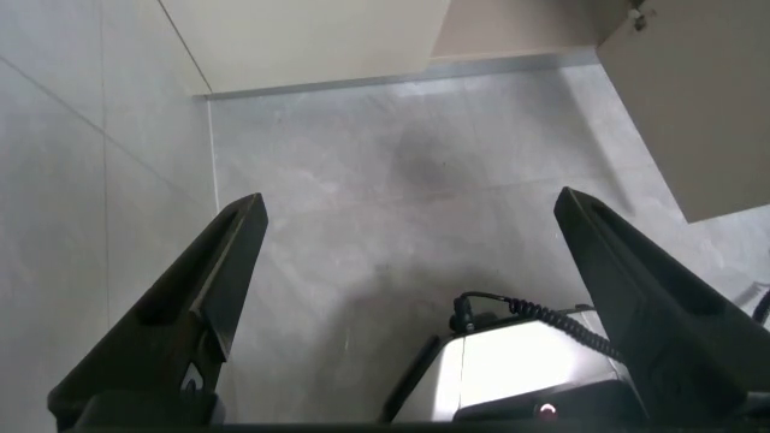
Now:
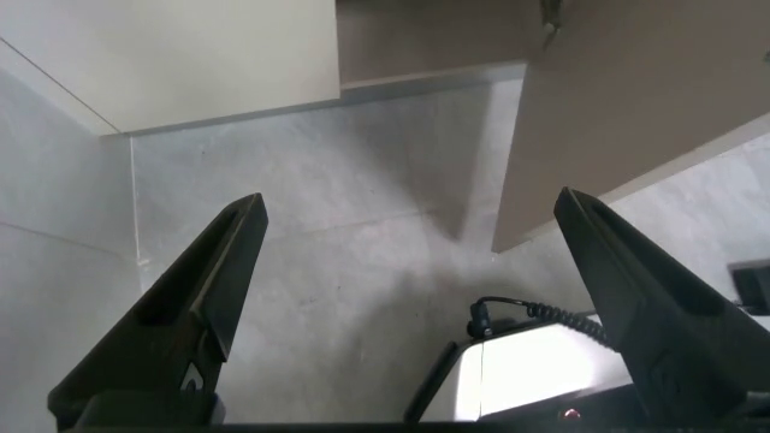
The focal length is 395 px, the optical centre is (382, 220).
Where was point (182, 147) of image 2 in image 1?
[259, 113]
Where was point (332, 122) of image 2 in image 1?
[405, 96]
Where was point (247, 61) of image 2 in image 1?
[361, 26]
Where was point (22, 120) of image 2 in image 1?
[147, 70]
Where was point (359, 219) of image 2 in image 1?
[432, 192]
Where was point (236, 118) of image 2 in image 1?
[312, 87]
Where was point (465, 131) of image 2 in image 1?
[530, 113]
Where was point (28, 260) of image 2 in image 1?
[156, 209]
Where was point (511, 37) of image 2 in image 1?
[588, 22]
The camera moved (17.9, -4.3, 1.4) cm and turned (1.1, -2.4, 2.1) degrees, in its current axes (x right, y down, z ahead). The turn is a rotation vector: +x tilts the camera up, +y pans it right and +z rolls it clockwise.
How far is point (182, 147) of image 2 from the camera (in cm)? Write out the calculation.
Match in image 1: (259, 113)
Lens distortion: small
Corrected for the turn = (259, 113) rotated by (-1.1, 2.4, -2.1) degrees = (274, 127)
Shift in x = 274 − 182 = 92 px
Pixels from centre = 274 − 382 = -108 px
Depth = (focal length × move right − pixels from centre × move ahead) / shift = (395 × 17.9 − (-108) × 1.4) / 92 = (7070.5 − (-151.2)) / 92 = 7221.7 / 92 = 78.5 cm
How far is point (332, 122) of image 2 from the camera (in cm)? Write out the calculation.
Match in image 1: (405, 96)
Lens distortion: small
Corrected for the turn = (405, 96) rotated by (-1.1, 2.4, -2.1) degrees = (417, 103)
Shift in x = 417 − 332 = 85 px
Pixels from centre = 417 − 382 = 35 px
Depth = (focal length × move right − pixels from centre × move ahead) / shift = (395 × 17.9 − 35 × 1.4) / 85 = (7070.5 − 49) / 85 = 7021.5 / 85 = 82.6 cm
